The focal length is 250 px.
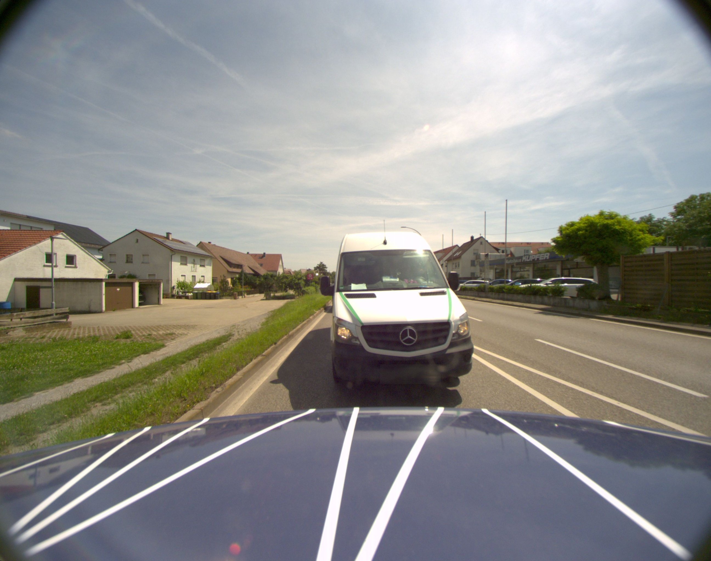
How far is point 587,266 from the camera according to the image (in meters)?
11.6

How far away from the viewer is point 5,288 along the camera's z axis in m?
17.5

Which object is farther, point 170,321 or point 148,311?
point 148,311

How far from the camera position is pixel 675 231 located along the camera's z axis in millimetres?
33328

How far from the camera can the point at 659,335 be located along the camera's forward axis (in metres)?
6.75

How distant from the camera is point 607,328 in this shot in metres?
7.94

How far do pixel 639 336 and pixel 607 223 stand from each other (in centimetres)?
574

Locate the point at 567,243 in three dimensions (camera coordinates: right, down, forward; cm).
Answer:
(934, -177, 1109)

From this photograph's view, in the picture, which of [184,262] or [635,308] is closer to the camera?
[635,308]

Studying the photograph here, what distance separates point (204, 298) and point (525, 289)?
1404 inches

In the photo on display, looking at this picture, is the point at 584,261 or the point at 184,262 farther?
the point at 184,262

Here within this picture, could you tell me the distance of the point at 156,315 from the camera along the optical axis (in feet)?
56.9

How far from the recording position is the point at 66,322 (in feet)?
38.1

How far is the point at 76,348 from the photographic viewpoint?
775 centimetres

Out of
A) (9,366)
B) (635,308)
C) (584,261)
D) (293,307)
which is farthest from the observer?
(293,307)

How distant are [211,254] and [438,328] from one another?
56.2 meters

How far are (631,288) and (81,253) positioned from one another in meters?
37.4

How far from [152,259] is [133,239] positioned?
3.74 metres

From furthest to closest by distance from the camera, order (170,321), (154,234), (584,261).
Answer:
(154,234), (170,321), (584,261)

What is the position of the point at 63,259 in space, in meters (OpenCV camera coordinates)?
(-24.76, -2.00, 21.06)

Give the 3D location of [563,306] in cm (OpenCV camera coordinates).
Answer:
(1000, 115, 1211)

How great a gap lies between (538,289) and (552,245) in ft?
11.0

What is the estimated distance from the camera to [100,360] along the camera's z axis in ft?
21.4
